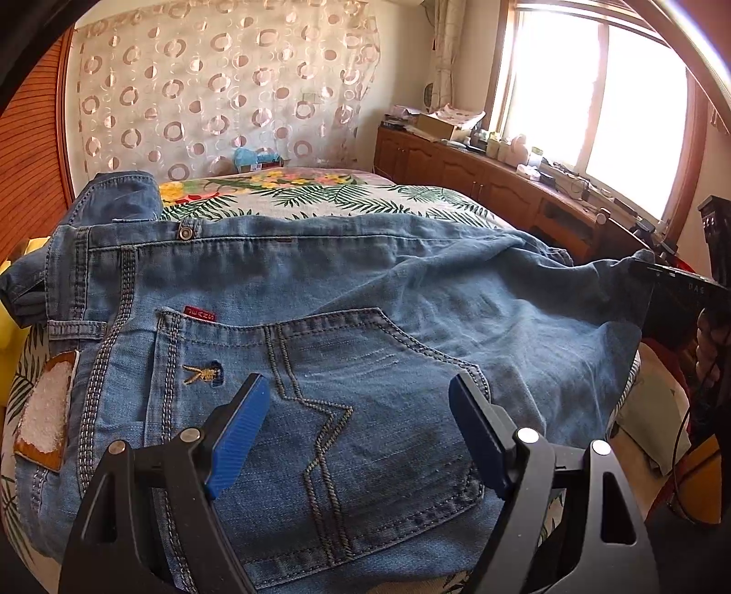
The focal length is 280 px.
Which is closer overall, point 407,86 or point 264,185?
point 264,185

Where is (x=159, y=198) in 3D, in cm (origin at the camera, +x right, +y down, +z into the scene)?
(-25.6, -14.0, 27.7)

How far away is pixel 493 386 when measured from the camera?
12.2cm

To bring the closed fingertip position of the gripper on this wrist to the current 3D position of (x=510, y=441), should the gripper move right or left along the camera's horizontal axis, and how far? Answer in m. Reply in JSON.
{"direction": "right", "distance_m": 0.044}

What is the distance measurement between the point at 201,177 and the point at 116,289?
1.85 metres

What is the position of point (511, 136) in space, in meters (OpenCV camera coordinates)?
(1.015, -1.140, 1.421)

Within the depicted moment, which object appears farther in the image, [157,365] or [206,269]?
[206,269]

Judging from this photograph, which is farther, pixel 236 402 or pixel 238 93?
pixel 238 93

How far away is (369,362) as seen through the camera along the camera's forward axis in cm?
14.0

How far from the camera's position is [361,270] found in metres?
0.20

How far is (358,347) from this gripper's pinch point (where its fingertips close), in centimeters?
2.2

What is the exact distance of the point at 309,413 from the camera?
11.2cm

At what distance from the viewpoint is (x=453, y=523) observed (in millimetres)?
82

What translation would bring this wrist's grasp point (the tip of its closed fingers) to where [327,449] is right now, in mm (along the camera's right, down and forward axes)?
(-12, 20, -30)

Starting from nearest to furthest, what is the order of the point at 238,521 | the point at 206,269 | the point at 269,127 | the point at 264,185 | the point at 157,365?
the point at 238,521, the point at 157,365, the point at 206,269, the point at 264,185, the point at 269,127

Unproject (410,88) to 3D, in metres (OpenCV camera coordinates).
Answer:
(0.398, -1.714, 1.691)

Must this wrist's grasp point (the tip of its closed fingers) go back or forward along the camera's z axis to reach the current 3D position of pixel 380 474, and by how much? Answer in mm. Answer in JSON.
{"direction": "back", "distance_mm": 36}

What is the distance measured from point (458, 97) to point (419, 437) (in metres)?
2.22

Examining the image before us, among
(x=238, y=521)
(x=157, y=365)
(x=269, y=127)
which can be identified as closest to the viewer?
(x=238, y=521)

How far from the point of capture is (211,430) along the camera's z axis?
0.07 m

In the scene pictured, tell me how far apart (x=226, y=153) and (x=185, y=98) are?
50.6 centimetres

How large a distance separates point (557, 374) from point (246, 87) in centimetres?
199.7

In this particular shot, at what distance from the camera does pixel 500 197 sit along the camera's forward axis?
124.1 centimetres

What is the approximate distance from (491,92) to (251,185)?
5.334 ft

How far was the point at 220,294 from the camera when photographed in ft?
0.51

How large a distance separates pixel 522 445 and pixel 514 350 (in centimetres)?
9.3

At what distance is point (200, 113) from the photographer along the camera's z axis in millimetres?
1231
